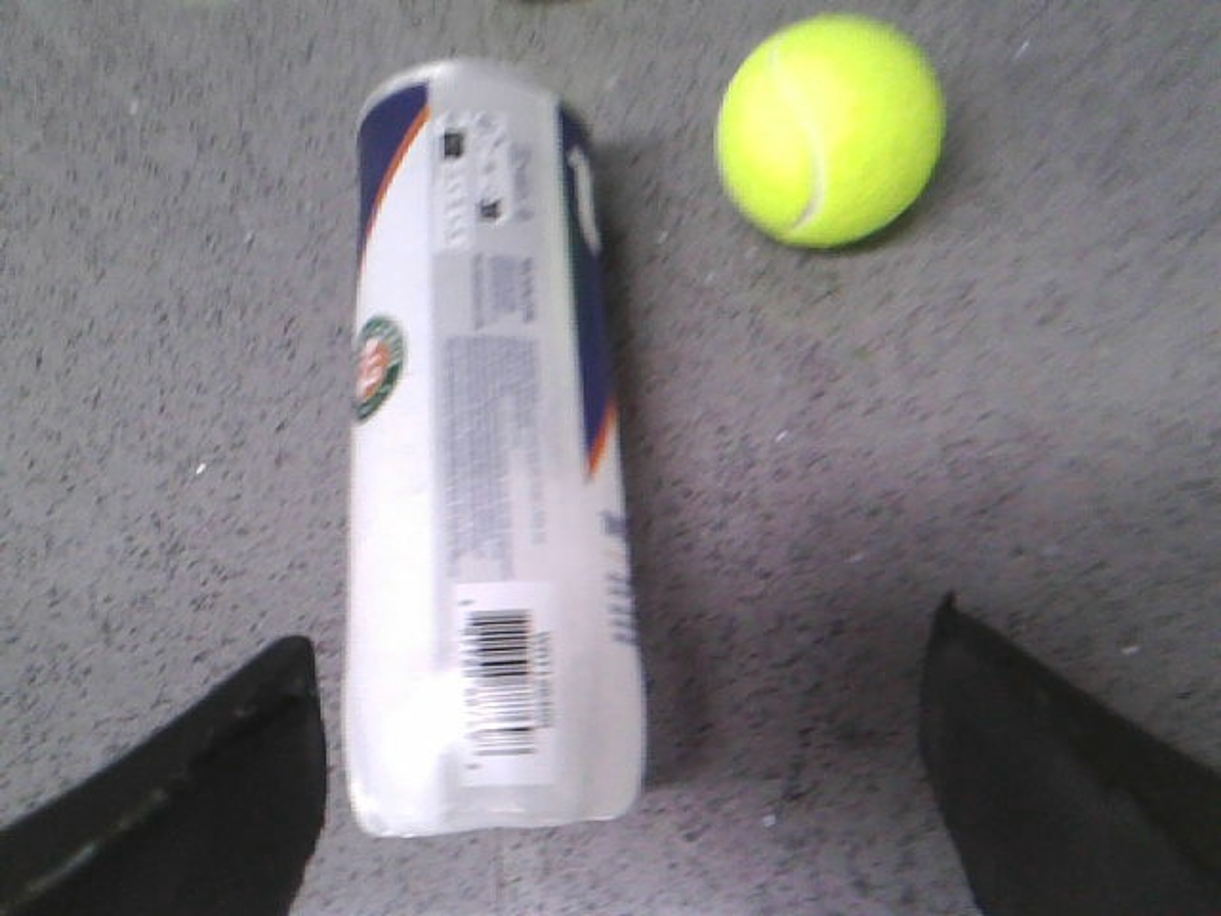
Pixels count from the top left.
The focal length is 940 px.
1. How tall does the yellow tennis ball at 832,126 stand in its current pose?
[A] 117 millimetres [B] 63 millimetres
B
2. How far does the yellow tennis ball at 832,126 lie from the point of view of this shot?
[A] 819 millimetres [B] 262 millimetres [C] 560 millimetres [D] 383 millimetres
B
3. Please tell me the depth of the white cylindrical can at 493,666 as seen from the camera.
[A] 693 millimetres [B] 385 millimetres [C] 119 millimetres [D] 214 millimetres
D
